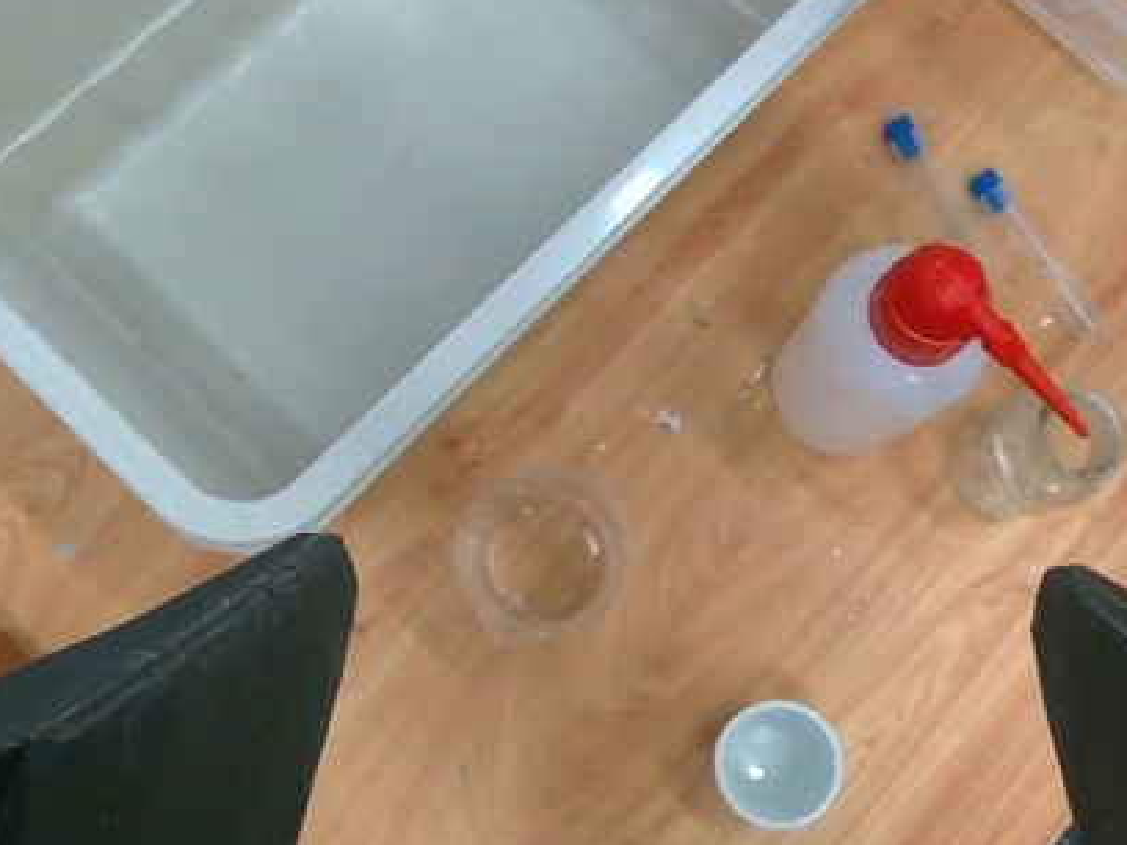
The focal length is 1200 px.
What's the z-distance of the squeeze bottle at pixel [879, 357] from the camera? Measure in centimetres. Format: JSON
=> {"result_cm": 37.5}
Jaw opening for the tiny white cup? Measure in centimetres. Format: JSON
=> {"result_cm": 4.6}
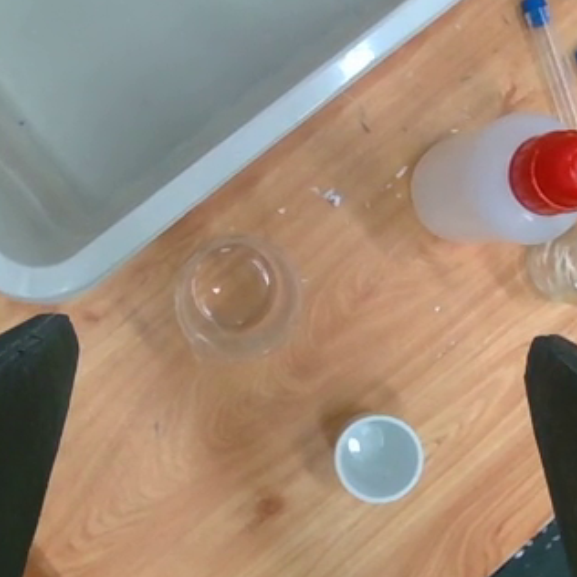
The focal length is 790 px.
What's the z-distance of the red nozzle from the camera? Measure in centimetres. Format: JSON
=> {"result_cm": 30.1}
